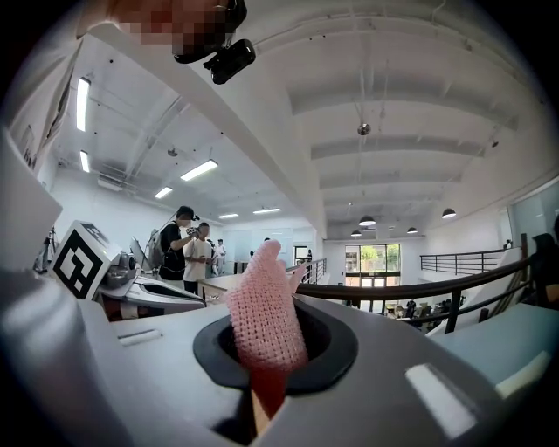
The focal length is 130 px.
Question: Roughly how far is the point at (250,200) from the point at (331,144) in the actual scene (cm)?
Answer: Roughly 435 cm.

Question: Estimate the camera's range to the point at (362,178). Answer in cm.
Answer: The point at (362,178) sits about 395 cm away.

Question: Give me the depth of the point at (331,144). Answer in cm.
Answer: Its depth is about 289 cm.

